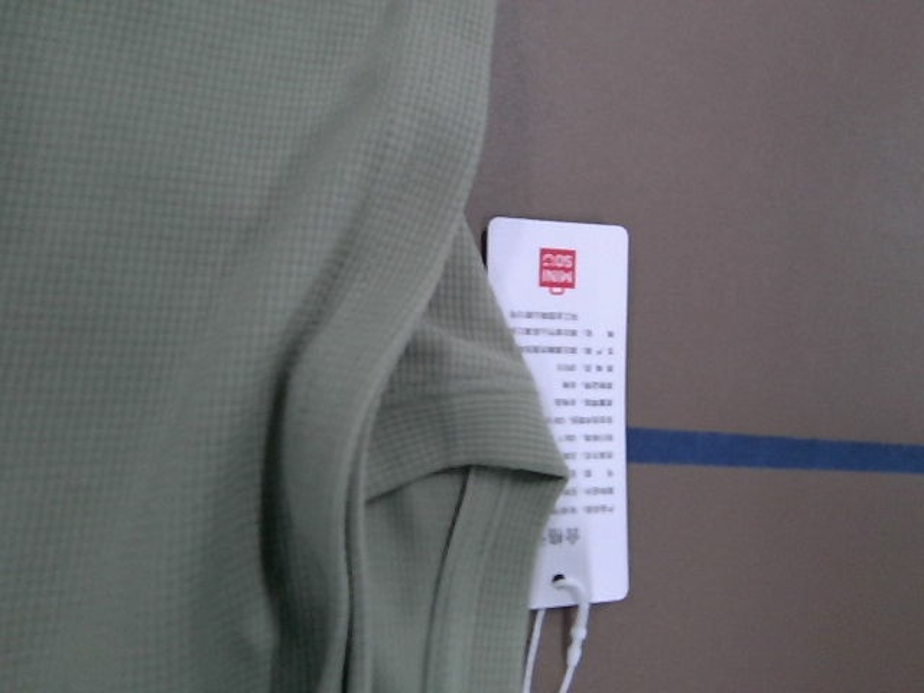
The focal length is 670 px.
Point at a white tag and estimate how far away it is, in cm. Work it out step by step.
Location: (556, 273)
Endpoints: (557, 223), (557, 605)
Apparent size = 605 - 223 = 382 px
Physical size ≈ 10.1 cm
Depth = focal length · physical size / apparent size = 670 · 10.1 / 382 = 17.7 cm
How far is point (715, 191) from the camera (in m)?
0.208
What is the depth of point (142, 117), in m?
0.147
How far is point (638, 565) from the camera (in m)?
0.185
